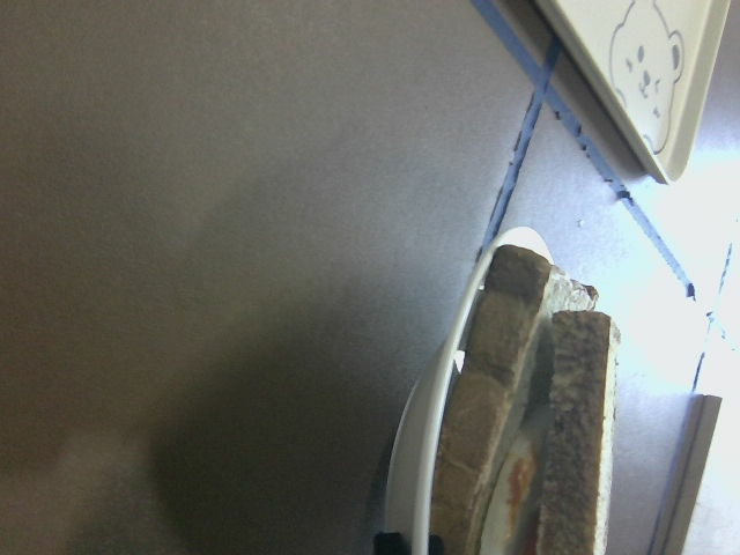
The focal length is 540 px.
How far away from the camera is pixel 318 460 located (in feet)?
0.663

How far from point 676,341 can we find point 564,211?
24.6cm

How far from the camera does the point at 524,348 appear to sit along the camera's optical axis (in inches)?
6.21

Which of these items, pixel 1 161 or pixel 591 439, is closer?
pixel 1 161

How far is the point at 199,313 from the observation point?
0.532 feet

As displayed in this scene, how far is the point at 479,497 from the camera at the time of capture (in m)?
0.147

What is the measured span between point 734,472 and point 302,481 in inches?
26.76

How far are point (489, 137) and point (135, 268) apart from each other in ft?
0.551

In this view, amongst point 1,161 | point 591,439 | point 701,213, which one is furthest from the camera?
point 701,213

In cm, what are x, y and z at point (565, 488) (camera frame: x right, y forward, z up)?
(5.2, 14.2, -5.5)

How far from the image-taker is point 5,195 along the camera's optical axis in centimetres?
12.5

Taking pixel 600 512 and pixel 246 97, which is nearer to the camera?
pixel 600 512

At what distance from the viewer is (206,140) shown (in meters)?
0.156

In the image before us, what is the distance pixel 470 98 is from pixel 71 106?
16.0 cm

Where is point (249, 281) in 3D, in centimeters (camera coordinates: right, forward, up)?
(-3.9, 17.2, 0.0)

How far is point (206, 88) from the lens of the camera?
154 mm

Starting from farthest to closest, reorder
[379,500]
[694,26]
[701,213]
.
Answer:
[701,213] > [694,26] > [379,500]

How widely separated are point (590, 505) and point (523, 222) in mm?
165

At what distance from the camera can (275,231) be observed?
176 mm

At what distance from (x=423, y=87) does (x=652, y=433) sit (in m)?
0.389

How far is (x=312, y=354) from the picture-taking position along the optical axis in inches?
7.62

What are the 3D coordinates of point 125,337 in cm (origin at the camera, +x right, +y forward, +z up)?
(-6.7, 14.8, -1.6)

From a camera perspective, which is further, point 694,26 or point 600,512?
point 694,26
